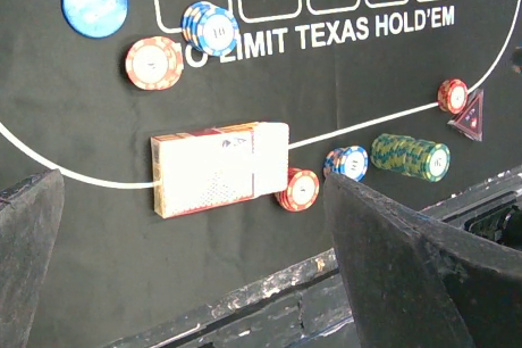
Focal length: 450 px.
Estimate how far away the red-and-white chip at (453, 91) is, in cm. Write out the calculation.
Actual span ≈ 4.0 cm
Opposite edges: (453, 80), (453, 113)
Span in the image = 113 − 80 = 33 px
Distance from the camera = focal length × actual span ÷ span in the image = 450 × 4.0 ÷ 33 = 54.5 cm
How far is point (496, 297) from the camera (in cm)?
6.6
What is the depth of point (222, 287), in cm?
43.2
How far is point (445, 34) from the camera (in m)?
0.533
